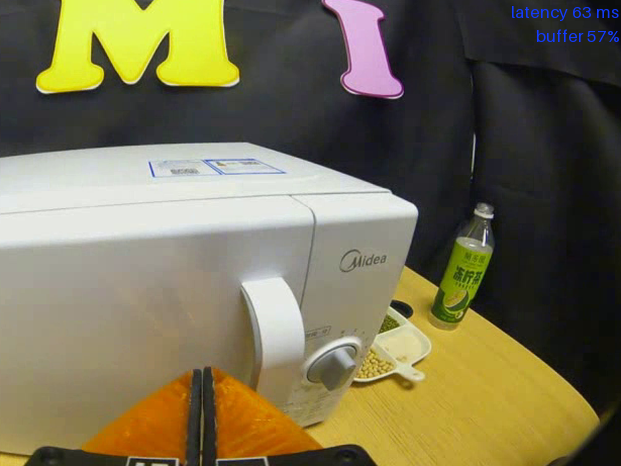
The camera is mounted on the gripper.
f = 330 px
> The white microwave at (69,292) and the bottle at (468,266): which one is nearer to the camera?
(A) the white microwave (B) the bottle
A
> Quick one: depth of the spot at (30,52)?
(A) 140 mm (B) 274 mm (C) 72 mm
B
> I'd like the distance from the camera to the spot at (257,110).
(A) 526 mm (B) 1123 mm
A
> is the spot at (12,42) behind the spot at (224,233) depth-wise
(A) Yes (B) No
A
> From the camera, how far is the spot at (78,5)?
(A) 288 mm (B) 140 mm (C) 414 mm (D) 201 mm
A
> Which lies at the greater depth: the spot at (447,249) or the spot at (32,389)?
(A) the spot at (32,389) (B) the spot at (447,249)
B
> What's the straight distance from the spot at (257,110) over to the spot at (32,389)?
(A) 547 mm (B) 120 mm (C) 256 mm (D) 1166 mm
A
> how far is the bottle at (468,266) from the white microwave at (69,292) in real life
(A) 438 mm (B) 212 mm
A
